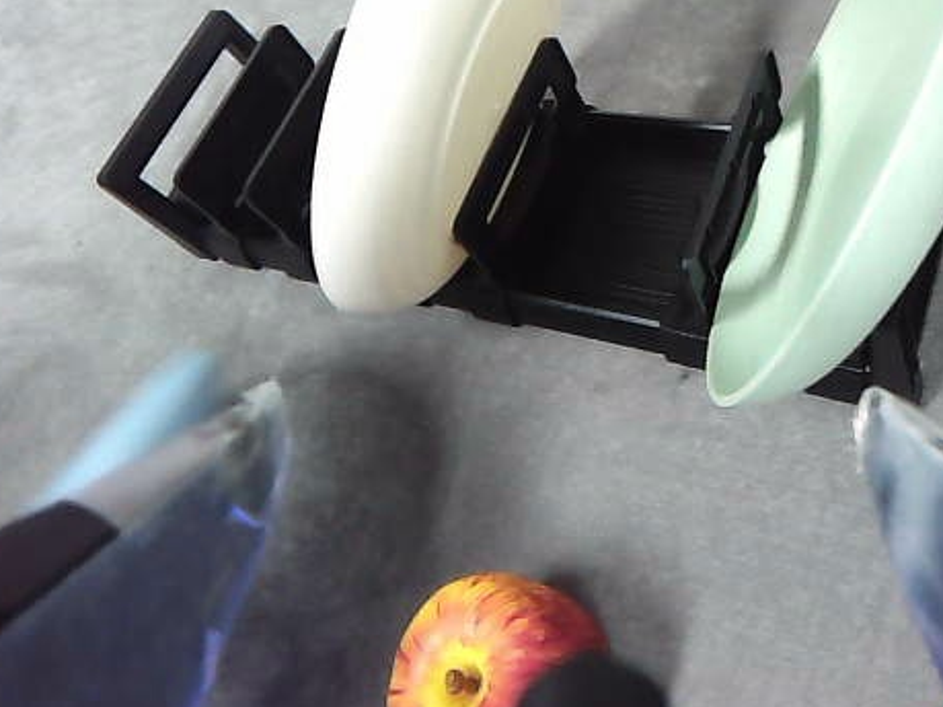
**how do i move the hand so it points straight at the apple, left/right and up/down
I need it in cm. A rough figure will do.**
left by 3, down by 15

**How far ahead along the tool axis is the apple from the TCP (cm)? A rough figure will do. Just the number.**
12

